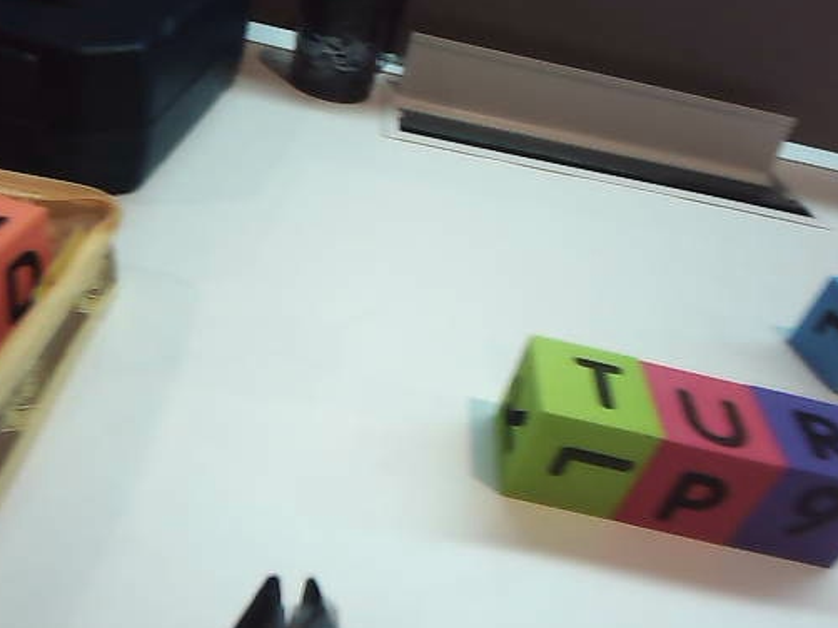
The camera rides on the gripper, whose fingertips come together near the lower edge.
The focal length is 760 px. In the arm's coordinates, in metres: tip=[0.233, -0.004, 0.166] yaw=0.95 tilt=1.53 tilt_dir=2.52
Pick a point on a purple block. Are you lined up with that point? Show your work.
Purple block: at (825, 498)
Spot straight below the gripper: below the picture
Offset right in the picture ~ 0.215 m
Offset up in the picture ~ 0.161 m
Picture right, in the arm's axes = (cos(yaw), sin(yaw)) = (cos(0.95), sin(0.95)) = (0.582, 0.813)
Picture up, in the arm's axes = (-sin(yaw), cos(yaw)) = (-0.813, 0.582)
Move = offset right * picture right + offset up * picture up = 0.215 * (0.582, 0.813) + 0.161 * (-0.813, 0.582) = (-0.006, 0.268) m
Goal = tip + move = (0.233, -0.004) + (-0.006, 0.268) = (0.227, 0.264) m
Length of the move = sqrt((-0.006)**2 + 0.268**2) = 0.268 m
Lined up (within 0.02 m)? 0.268 >= 0.02, so no
